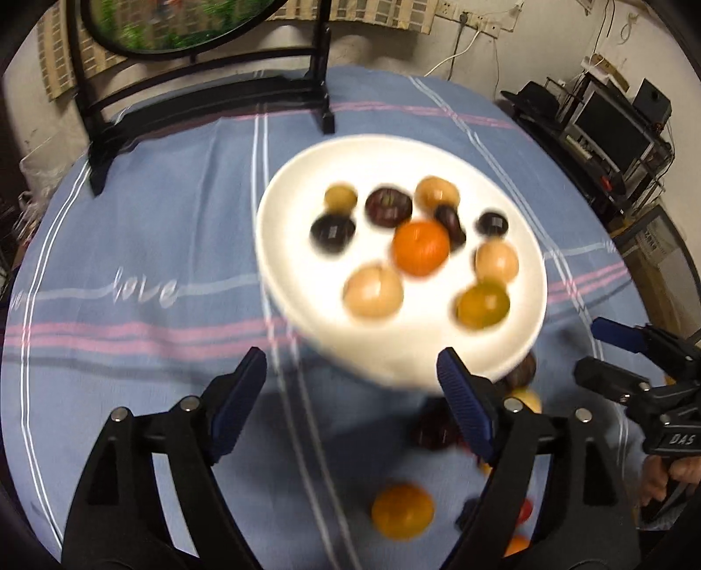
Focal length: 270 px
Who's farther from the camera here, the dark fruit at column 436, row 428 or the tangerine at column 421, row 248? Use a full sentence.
Seen from the camera, of the dark fruit at column 436, row 428 and the tangerine at column 421, row 248 the further one is the tangerine.
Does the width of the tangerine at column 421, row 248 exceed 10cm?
nope
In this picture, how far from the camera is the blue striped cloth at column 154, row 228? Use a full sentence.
The blue striped cloth at column 154, row 228 sits 20.6cm from the camera.
